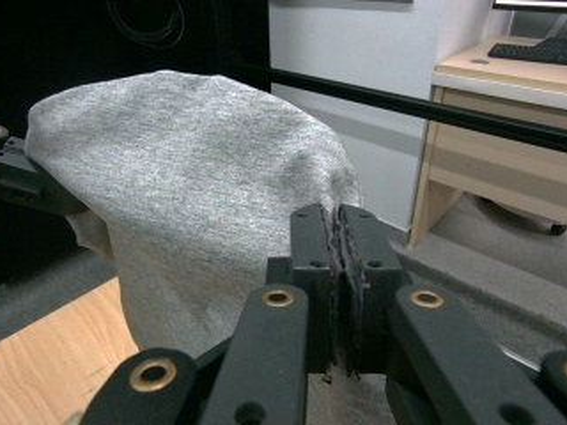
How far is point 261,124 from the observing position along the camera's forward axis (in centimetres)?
14.5

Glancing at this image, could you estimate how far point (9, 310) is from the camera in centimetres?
138.5

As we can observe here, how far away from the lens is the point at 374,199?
5.222 ft

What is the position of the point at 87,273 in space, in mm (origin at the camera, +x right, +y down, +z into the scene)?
(-766, 240, 1530)

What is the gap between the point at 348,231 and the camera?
0.10 m

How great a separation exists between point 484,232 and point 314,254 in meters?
1.76

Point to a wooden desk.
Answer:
(557, 179)

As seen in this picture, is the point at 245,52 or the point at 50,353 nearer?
the point at 50,353

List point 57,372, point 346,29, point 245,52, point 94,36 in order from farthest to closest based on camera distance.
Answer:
point 245,52 → point 346,29 → point 94,36 → point 57,372

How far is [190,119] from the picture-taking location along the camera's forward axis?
0.15 meters

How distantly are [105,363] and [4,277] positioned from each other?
3.928 feet

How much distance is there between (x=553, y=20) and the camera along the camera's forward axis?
1.54m

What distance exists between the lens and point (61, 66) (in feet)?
3.92

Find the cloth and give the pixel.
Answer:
(188, 193)

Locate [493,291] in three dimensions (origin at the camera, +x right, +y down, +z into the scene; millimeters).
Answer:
(750, 282, 1343)

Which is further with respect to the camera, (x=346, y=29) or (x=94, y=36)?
(x=346, y=29)

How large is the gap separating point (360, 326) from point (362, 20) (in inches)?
55.60

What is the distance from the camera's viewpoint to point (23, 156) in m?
0.18

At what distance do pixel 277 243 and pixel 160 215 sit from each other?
0.157ft
